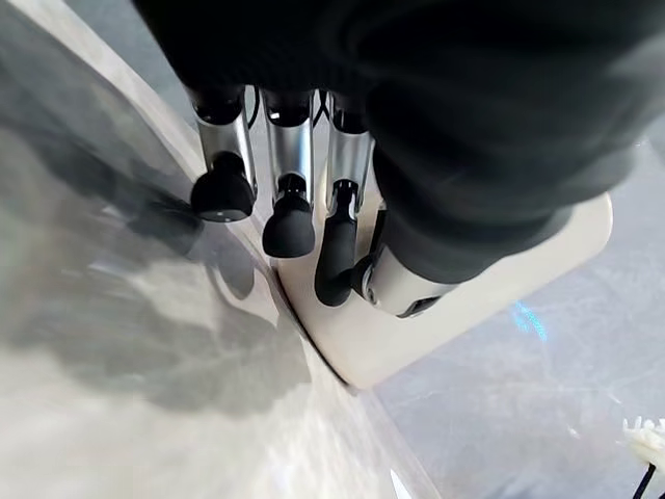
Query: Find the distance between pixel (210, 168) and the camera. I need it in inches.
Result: 4.7 inches
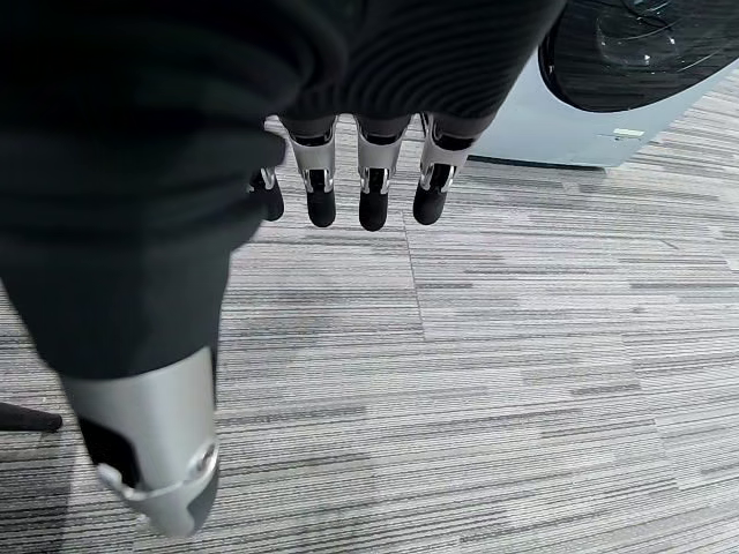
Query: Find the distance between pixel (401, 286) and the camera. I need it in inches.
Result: 28.1 inches
